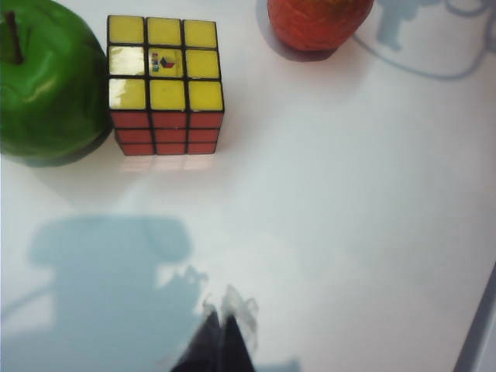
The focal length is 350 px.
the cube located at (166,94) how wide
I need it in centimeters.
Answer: 5.5cm
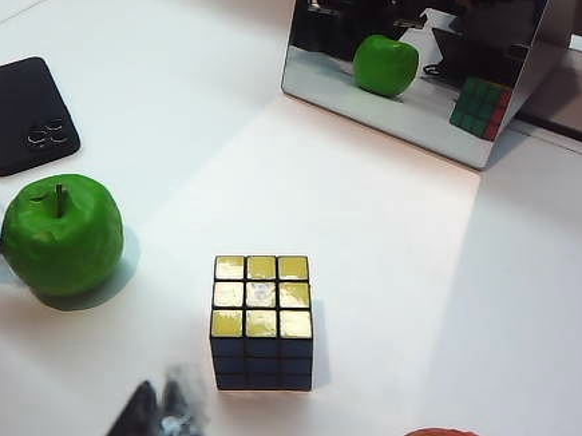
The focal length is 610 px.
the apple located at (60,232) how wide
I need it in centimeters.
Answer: 7.7cm
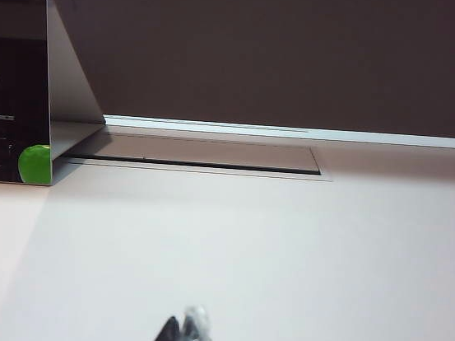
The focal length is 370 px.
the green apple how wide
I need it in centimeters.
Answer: 3.8cm
